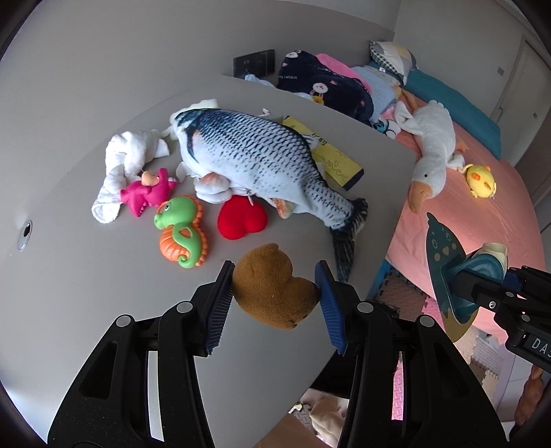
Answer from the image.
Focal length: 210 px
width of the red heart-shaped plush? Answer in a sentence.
From the image, the width of the red heart-shaped plush is estimated at 0.045 m.
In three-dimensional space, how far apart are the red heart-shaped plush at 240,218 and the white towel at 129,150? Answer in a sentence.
The distance of the red heart-shaped plush at 240,218 from the white towel at 129,150 is about 0.172 m.
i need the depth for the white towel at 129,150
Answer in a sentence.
The range from the camera to the white towel at 129,150 is 0.208 m.
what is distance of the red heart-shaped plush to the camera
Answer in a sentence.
From where the picture was taken, the red heart-shaped plush is about 0.195 m away.
